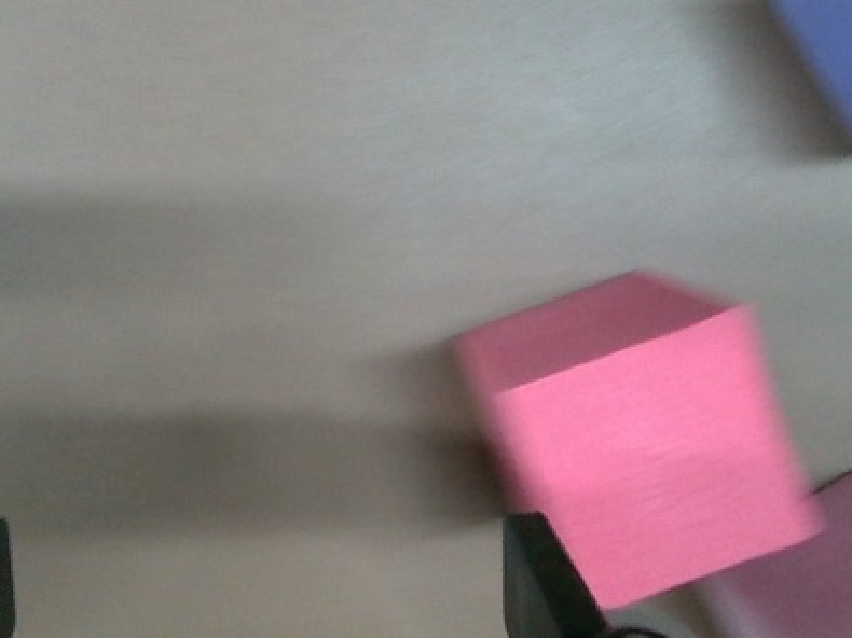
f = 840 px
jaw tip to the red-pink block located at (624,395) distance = 3.8 in
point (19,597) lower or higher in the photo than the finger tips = lower
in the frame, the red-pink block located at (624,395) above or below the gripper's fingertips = above
